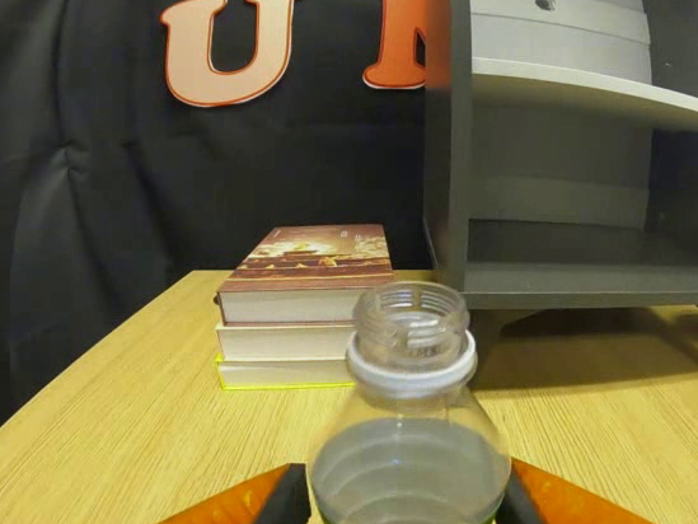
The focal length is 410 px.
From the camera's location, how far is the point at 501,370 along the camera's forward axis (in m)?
0.409

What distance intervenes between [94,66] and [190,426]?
91.5 centimetres

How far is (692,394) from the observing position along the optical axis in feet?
0.996

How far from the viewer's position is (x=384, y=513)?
0.090m

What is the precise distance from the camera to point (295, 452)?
0.326 m

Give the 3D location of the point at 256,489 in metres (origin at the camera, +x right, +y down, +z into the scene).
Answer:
(-0.033, 0.083, 0.112)

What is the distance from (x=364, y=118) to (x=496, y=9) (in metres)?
0.333

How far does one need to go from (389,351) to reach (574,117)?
581 millimetres

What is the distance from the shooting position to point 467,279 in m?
0.345

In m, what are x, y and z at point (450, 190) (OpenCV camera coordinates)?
(0.080, -0.066, 0.312)

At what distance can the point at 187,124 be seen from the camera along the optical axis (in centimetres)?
78.2

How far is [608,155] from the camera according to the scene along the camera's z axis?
510 mm

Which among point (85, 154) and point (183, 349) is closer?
point (183, 349)

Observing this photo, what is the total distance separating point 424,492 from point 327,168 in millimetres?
730

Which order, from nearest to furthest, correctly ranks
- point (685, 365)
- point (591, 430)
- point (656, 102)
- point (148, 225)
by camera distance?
point (656, 102) < point (591, 430) < point (685, 365) < point (148, 225)

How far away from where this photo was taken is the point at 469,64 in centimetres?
26.7

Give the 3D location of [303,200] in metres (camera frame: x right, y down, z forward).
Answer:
(-0.092, -0.139, 0.797)

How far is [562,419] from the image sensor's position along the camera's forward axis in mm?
317

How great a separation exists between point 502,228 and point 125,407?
0.536 meters

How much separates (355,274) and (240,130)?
53.6 cm

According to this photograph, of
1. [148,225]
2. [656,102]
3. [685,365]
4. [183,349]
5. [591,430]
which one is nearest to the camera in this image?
[656,102]

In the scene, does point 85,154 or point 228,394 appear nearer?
point 228,394
